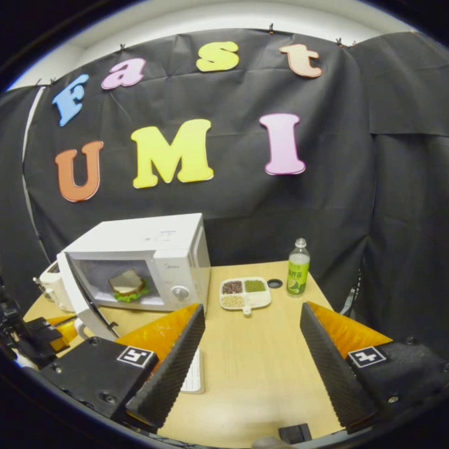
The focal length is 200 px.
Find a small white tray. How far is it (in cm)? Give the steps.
Position in the image: (257, 298)
Edge pixels: (219, 296), (270, 296)
Apparent span = 270 − 219 = 51 px
Real span ≈ 15.9 cm
Depth = focal length × real span / apparent span = 200 × 15.9 / 51 = 62.4 cm
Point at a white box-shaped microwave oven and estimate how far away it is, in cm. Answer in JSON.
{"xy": [154, 245], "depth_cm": 44.7}
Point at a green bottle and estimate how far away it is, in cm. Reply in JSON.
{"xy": [298, 256], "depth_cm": 54.1}
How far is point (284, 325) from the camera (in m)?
0.47
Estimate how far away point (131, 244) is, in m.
0.45
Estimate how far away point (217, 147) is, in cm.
77.0
